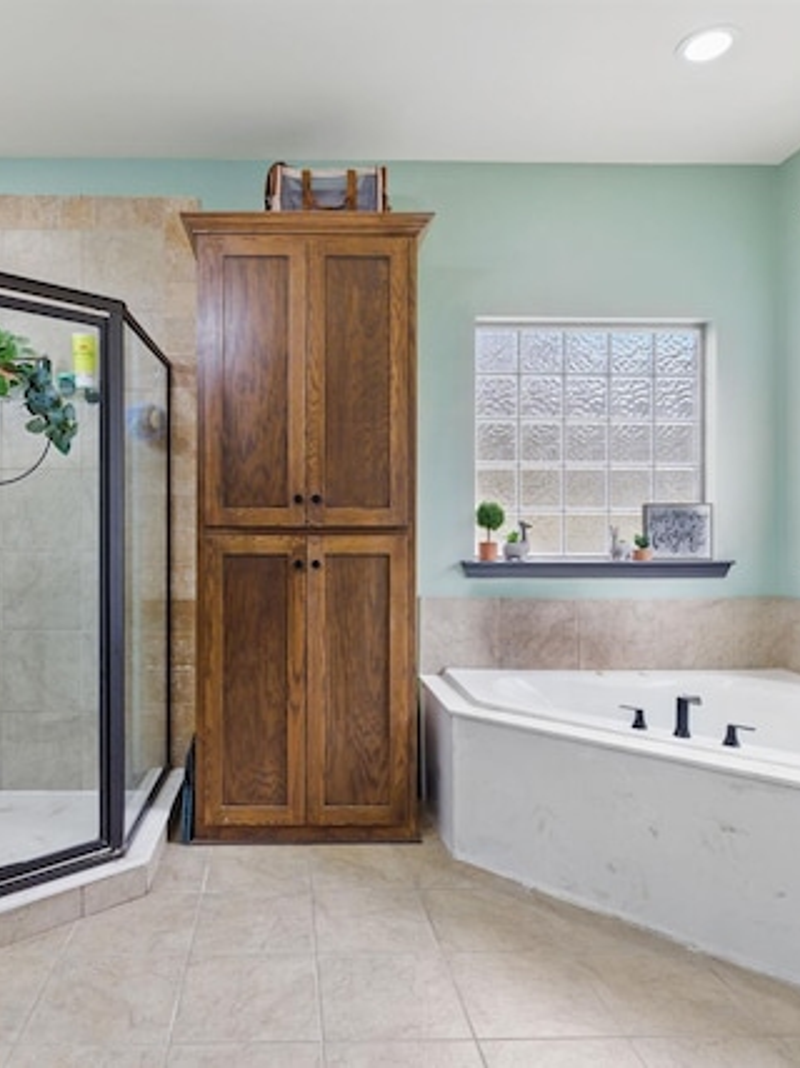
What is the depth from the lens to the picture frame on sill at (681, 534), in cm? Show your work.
Edges: (642, 530), (712, 530)
Physical span across the line of sight ≈ 28.5 cm
Span in the image = 712 - 642 = 70 px
Focal length ≈ 730 px
Depth = focal length * physical span / span in the image = 730 * 28.5 / 70 = 297.2 cm
